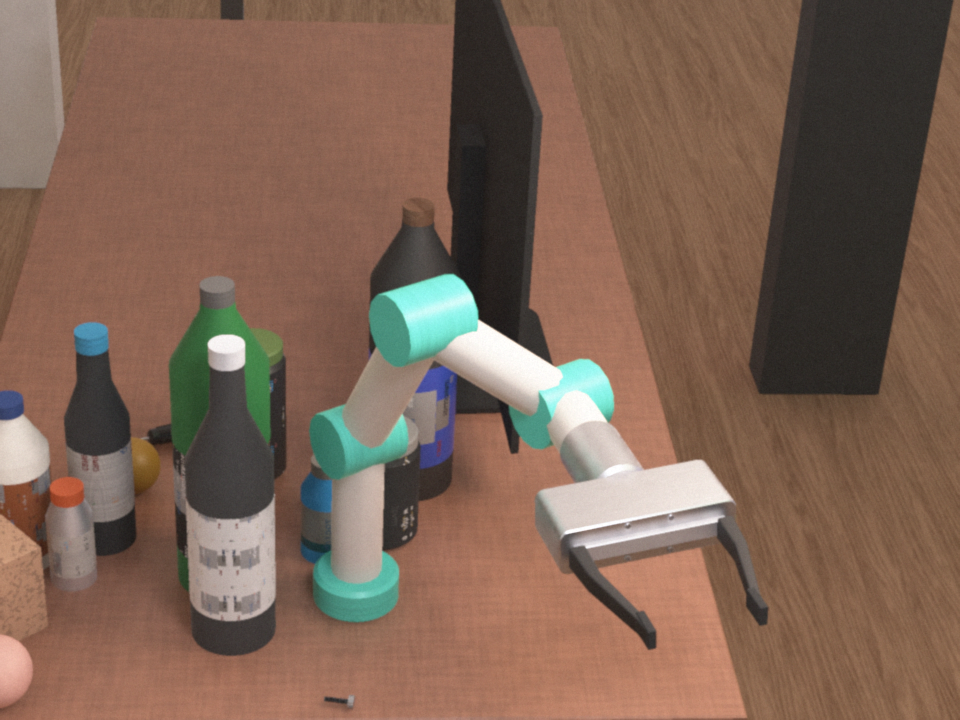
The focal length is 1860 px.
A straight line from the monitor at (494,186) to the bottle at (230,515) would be 1.6 ft long.
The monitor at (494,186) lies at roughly 6.2 ft from the camera.
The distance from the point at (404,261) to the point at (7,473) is 1.3 ft.
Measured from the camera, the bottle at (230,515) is 5.2 ft away.
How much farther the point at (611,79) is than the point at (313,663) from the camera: 9.4 ft.
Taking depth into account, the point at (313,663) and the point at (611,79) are 10.0 ft apart.
